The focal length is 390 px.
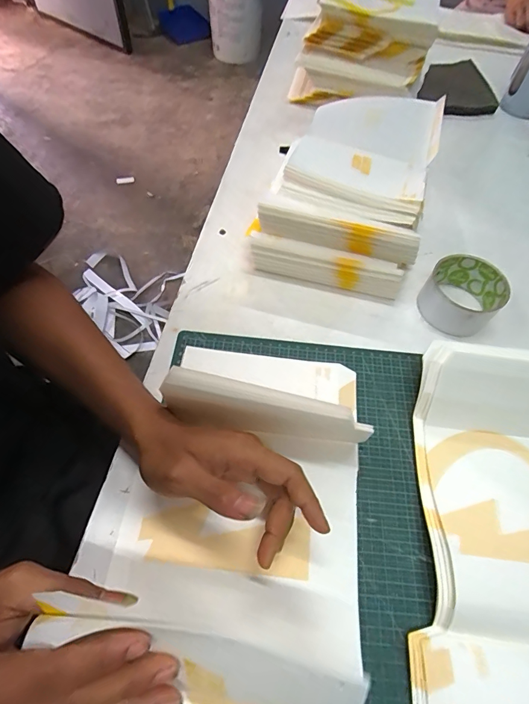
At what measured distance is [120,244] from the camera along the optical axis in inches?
60.52

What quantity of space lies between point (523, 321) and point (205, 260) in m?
0.403

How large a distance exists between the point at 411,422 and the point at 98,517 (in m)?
0.290

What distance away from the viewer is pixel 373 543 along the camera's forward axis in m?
0.321

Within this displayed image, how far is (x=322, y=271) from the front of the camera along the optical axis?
44.8 centimetres

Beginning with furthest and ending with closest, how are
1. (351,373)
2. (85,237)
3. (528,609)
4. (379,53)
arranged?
(85,237) > (379,53) > (351,373) > (528,609)

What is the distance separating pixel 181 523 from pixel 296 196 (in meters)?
0.369

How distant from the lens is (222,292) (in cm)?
46.0

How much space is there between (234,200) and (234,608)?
48.1 cm

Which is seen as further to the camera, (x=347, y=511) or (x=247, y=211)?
(x=247, y=211)

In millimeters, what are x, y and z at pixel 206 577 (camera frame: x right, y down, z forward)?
(-44, 172, 295)

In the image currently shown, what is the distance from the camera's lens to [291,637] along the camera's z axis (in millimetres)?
271

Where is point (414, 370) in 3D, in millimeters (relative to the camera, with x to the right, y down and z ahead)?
(158, 20, 407)

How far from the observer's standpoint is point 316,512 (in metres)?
0.266

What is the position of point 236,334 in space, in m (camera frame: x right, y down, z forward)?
(-0.030, -0.019, 0.421)

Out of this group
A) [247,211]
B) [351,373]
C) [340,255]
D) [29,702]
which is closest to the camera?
[29,702]

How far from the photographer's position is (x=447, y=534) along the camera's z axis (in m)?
0.301

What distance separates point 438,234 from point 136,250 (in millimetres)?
1248

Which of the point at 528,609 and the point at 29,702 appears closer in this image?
the point at 29,702

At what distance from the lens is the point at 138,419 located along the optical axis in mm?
305

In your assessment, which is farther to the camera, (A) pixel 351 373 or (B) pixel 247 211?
(B) pixel 247 211

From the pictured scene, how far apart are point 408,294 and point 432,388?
15.6 cm

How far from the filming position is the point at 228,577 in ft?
0.969
